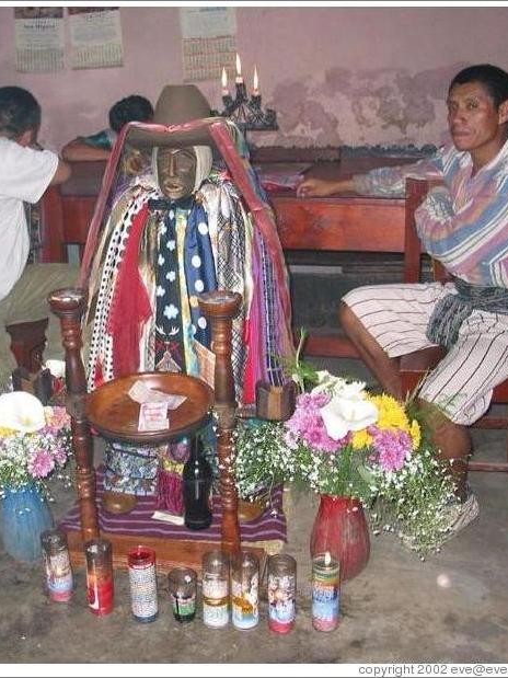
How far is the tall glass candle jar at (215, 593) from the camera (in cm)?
326.6
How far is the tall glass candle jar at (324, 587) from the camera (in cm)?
321.1
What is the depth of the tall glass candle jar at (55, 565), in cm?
348.0
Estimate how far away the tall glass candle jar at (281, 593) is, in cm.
320.7
